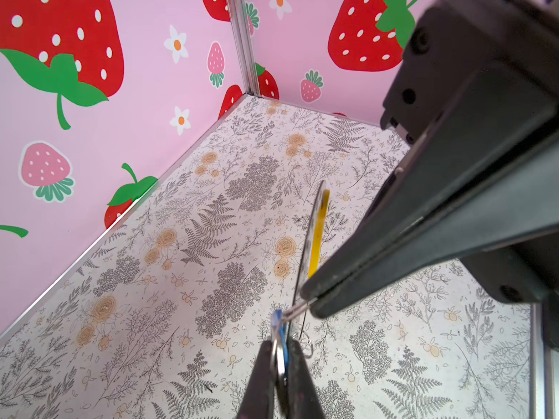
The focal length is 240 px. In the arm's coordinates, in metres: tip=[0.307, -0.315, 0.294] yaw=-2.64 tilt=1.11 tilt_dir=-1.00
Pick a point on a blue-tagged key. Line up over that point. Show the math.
Blue-tagged key: pixel (283, 334)
Spot straight below the gripper: (307, 390)
Error right in the picture ≈ 0.002 m
Error up in the picture ≈ 0.006 m
Picture right, in the arm's axes = (cos(yaw), sin(yaw)) = (cos(-2.64), sin(-2.64)) = (-0.877, -0.481)
Picture up, in the arm's axes = (-sin(yaw), cos(yaw)) = (0.481, -0.877)
Move = error right * picture right + error up * picture up = 0.002 * (-0.877, -0.481) + 0.006 * (0.481, -0.877) = (0.001, -0.006) m
New position = tip + move = (0.307, -0.315) + (0.001, -0.006) = (0.308, -0.321) m
Length of the move = sqrt(0.001^2 + (-0.006)^2) = 0.006 m
Lined up already (within 0.02 m)? 0.006 < 0.02, so yes
